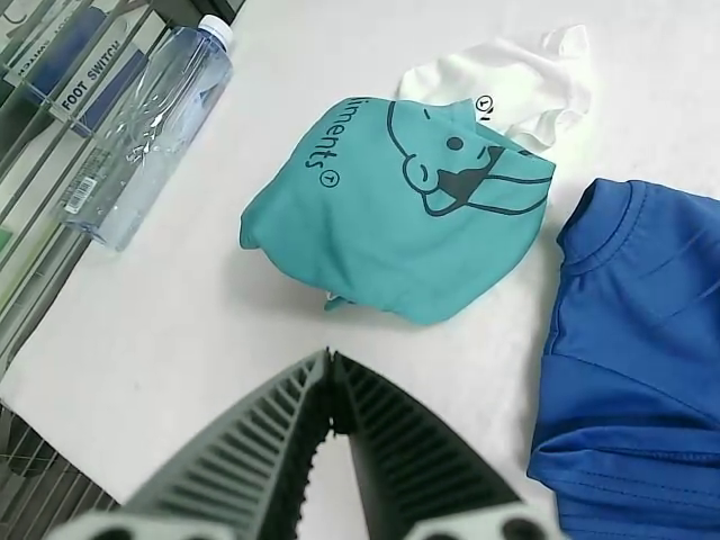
Question: Taking depth into account, what's the distance between the white shirt near (506,79) and the crumpled teal shirt near (394,214)?
Answer: Just about 143 millimetres.

Question: depth from camera for the crumpled teal shirt near (394,214)
Answer: Its depth is about 306 millimetres.

Question: what's the real distance the spot at (402,210) to the spot at (100,466)
Answer: Around 282 millimetres.

Question: Estimate depth: the spot at (100,466).
Answer: About 366 millimetres from the camera.

Question: What is the Euclidean distance between the spot at (540,387) and the spot at (545,106)?
Answer: About 191 millimetres.

Question: From where this photo was taken, how far away is the white shirt near (506,79)?
Answer: Approximately 362 millimetres.

Question: Am I right that the spot at (540,387) is closer to the camera than the spot at (545,106), or not? (Y/N)
Answer: Y

Question: does the spot at (637,515) sit closer to the lens than the spot at (460,339) does
(Y/N)
Answer: Y

